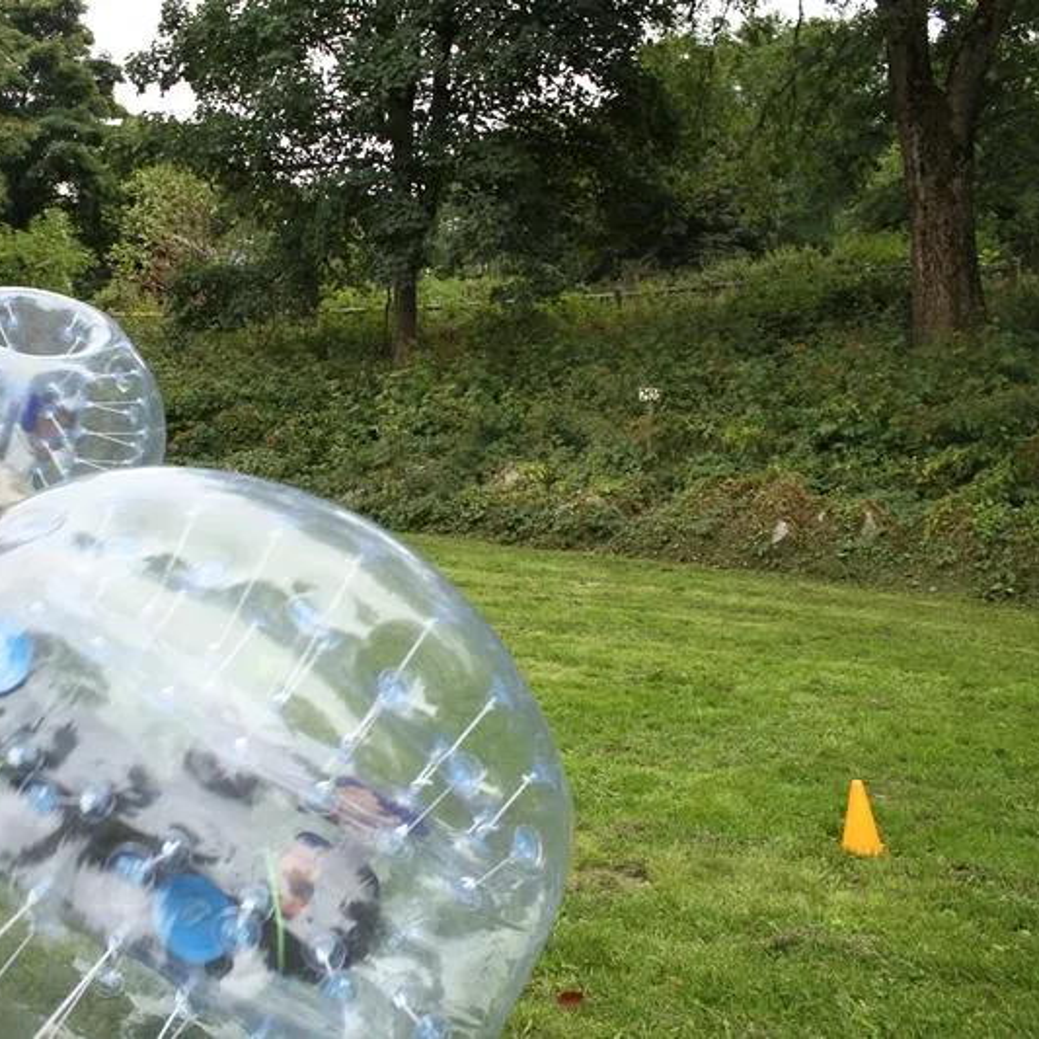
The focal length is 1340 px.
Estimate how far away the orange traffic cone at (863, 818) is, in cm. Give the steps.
Endpoints: (851, 780), (876, 857)
Physical size ≈ 33.6 cm
Apparent size = √((876 − 851)² + (857 − 780)²) = 81 px
Depth = focal length × physical size ÷ apparent size = 1340 × 33.6 ÷ 81 = 555.9 cm
